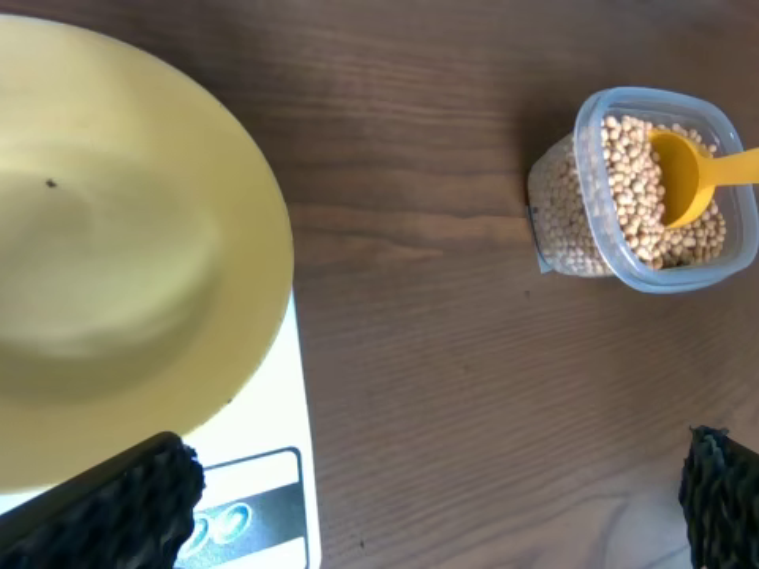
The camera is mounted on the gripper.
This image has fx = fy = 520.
Prompt: is the white scale at pixel (255, 512) more right than the gripper fingers
Response: Nope.

Prompt: How far are you from the pale yellow bowl at pixel (114, 234)? Measure from the fingertips.
Response: 143 millimetres.

Prompt: how far forward must the claw go to be level with the white scale at pixel (255, 512)
Response: 71 millimetres.

Prompt: Up-down offset from the TCP line to the white scale at pixel (255, 512), per the wrist camera?
Response: 97 millimetres down.

